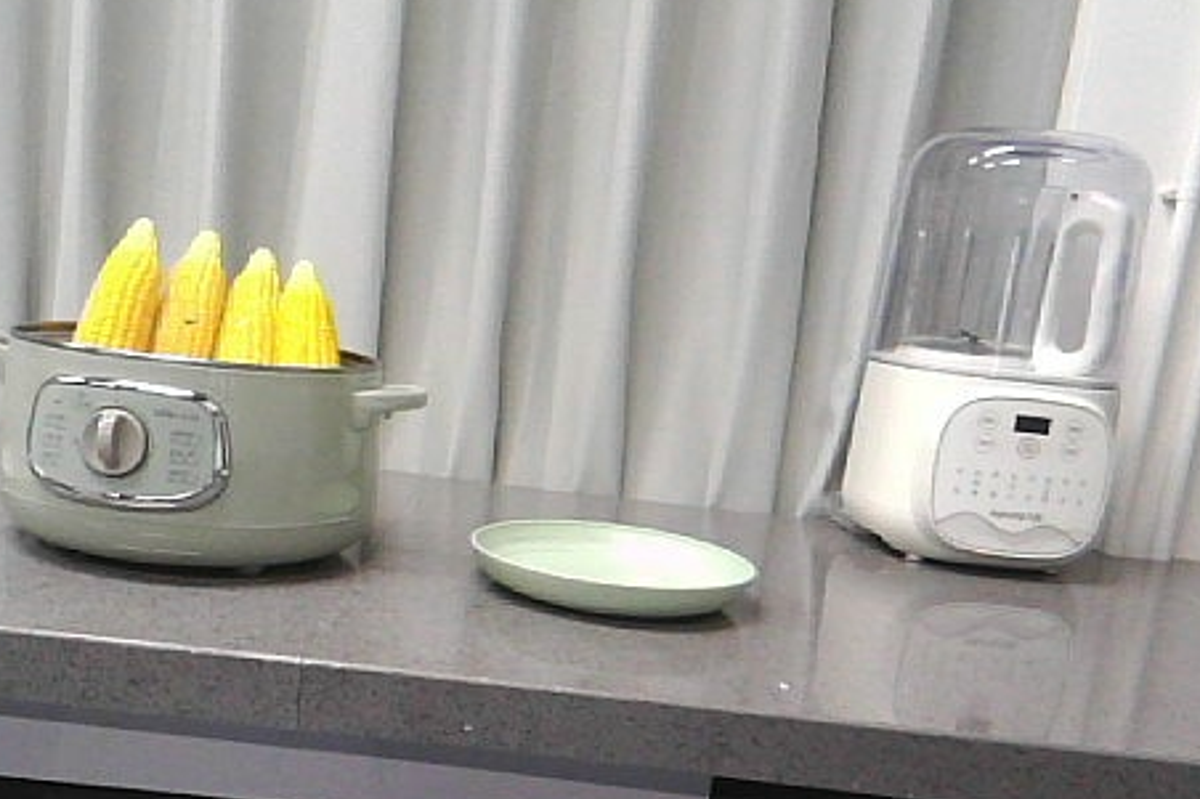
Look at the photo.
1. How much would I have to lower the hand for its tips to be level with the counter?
The drop is 0.168 meters.
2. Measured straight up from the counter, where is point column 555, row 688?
It's 0.000 meters up.
